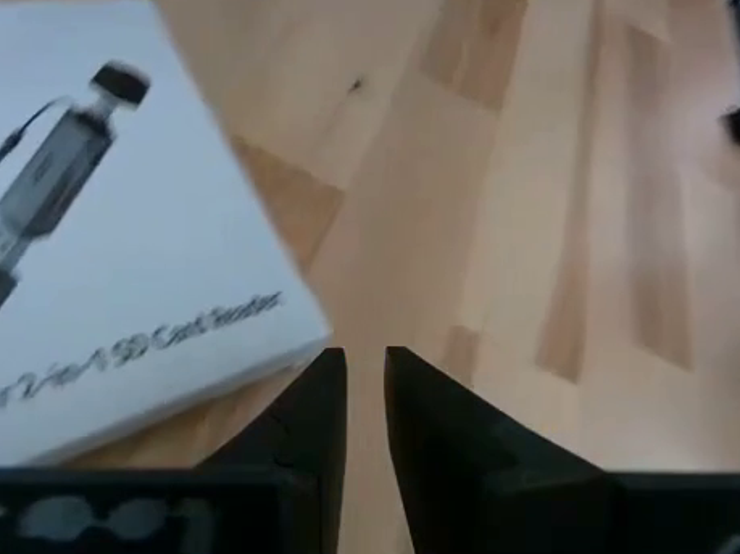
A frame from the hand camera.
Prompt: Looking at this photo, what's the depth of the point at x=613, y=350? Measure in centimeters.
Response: 18.3 cm.

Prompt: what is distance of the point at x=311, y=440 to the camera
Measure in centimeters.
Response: 6.6 cm.

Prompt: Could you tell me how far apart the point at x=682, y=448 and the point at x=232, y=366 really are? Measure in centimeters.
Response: 14.8 cm.

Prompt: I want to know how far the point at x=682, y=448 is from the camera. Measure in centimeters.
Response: 17.4 cm.

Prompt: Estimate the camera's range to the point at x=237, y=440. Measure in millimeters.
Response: 65 mm.

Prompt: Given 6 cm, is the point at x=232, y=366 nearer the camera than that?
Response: Nope.

